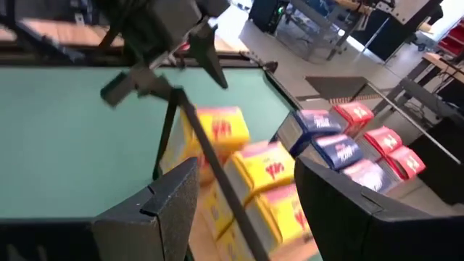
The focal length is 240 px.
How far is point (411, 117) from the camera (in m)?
2.93
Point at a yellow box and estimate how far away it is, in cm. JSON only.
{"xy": [274, 210], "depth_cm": 19.6}
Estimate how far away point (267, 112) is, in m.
0.59
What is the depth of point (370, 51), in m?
4.41
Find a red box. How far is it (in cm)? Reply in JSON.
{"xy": [351, 113], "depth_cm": 37.5}
